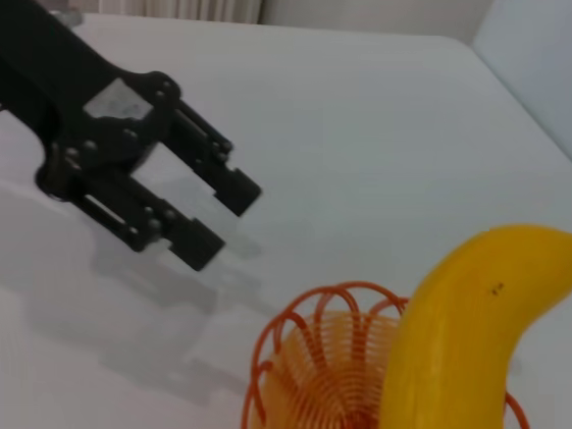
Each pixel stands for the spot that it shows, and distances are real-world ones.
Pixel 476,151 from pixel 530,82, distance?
About 117mm.

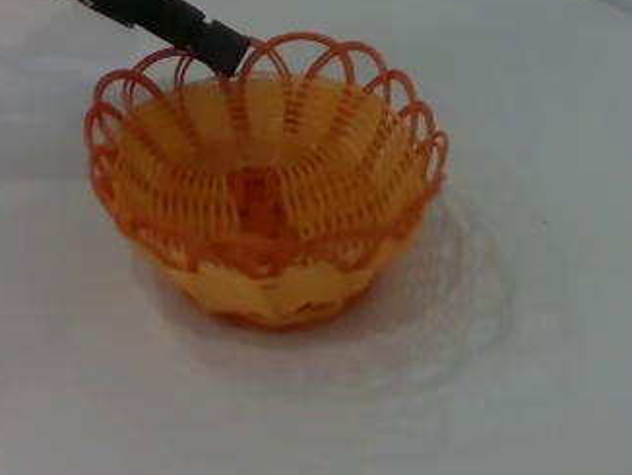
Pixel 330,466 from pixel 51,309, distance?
About 124mm.

